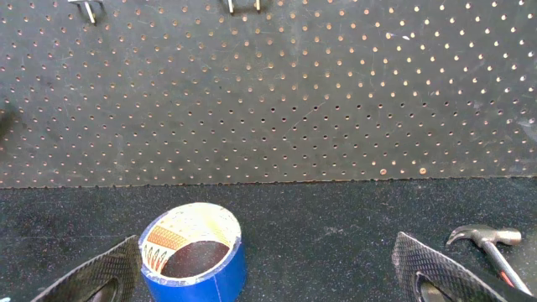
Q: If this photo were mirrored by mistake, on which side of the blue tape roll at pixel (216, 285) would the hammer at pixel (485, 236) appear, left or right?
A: left
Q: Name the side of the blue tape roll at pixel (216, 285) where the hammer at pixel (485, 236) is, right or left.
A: right
